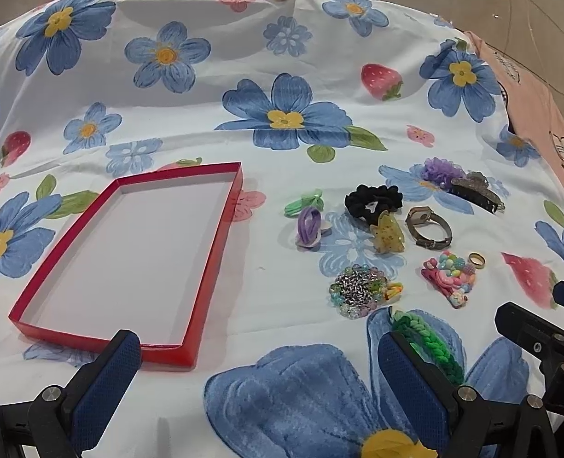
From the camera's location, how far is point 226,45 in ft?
1.723

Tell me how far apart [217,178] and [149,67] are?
0.337m

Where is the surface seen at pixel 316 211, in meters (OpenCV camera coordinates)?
(0.039, -0.020, 0.313)

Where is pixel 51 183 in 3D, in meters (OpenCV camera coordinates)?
(-0.438, -0.099, 0.410)

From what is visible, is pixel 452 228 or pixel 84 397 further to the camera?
pixel 452 228

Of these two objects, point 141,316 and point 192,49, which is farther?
point 192,49

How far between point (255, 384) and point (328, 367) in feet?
0.159

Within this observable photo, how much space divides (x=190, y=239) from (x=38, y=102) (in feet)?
1.887

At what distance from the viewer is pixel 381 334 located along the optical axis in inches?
7.63

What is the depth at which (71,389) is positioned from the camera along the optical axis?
57mm

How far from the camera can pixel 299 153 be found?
461 mm

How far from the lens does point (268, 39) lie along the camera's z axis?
0.545 metres

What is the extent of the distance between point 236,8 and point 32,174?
567 mm

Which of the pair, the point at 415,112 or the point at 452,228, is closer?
the point at 452,228

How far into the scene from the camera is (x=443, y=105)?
608 mm

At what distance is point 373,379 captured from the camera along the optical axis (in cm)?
16.2

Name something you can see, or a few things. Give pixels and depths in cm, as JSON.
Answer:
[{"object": "red tray", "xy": [222, 230], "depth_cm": 28.1}]

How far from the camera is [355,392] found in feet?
0.517
